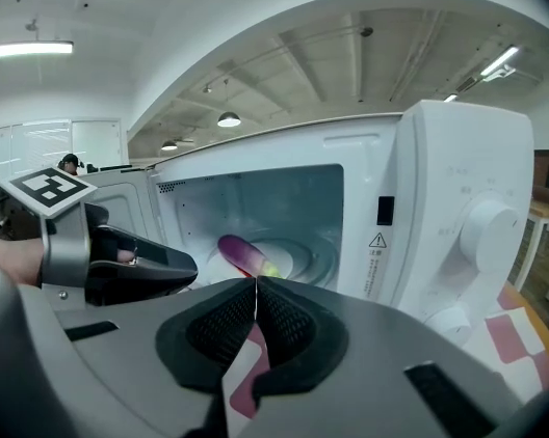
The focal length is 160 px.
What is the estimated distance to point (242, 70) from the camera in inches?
112.82

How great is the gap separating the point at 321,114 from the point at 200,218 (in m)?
6.83

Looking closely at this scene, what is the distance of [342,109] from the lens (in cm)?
501.1

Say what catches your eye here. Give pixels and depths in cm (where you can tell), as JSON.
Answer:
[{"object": "knob", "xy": [489, 225]}, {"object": "white microwave", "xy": [458, 196]}, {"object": "dark snout", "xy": [139, 264], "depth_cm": 10.8}]

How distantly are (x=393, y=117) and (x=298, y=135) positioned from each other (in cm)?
7.4

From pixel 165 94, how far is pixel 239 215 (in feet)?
7.27

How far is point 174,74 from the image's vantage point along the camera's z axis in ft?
3.71

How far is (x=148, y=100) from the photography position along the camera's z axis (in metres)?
1.48

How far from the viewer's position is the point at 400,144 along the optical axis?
86mm

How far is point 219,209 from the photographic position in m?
0.41

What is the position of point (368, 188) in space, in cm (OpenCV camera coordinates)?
(7.1, -2.2, 10.8)

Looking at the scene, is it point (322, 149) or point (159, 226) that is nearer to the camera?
point (322, 149)

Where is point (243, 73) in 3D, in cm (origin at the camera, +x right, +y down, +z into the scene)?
(-72.5, -378.9, 300.5)

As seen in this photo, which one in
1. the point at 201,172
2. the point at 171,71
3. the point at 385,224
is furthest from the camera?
the point at 171,71

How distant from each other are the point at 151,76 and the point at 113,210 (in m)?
2.84

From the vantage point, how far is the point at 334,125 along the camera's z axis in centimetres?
10.3

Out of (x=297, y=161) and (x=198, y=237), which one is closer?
(x=297, y=161)

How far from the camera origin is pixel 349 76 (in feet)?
11.06
